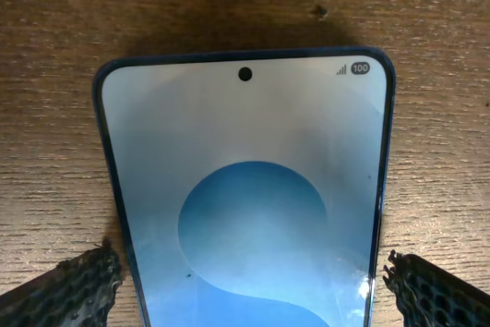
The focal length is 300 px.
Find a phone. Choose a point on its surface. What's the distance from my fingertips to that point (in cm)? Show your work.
Where the fingertips would meet: at (257, 267), depth ≈ 9.5 cm
Phone: at (245, 133), depth ≈ 7.8 cm
Ahead = object depth − fingertip depth = 7.8 − 9.5 = -1.7 cm
Right of the fingertips ≈ -0.3 cm
Down from the fingertips ≈ -4.1 cm
Distance = √(ahead² + right² + down²) = √((-1.7)² + (-0.3)² + (-4.1)²) = 4.4 cm
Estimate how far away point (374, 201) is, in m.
0.09
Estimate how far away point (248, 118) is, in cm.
7.6
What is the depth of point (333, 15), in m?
0.08
